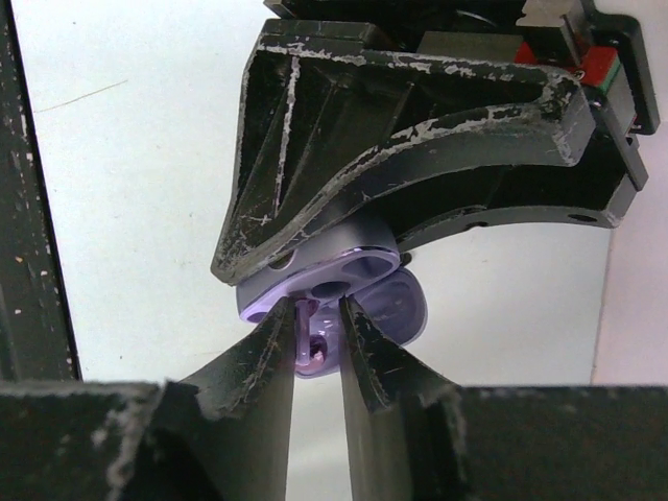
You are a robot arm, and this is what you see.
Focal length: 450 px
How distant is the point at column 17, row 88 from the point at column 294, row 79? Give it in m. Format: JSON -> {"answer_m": 0.316}
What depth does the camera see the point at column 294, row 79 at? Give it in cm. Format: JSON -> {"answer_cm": 13.1}
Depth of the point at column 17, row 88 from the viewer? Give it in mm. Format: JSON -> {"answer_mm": 333}
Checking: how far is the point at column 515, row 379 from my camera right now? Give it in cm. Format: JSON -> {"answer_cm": 65.4}
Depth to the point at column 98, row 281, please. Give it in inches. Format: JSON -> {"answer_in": 15.3}
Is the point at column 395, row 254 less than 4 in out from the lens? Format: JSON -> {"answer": false}
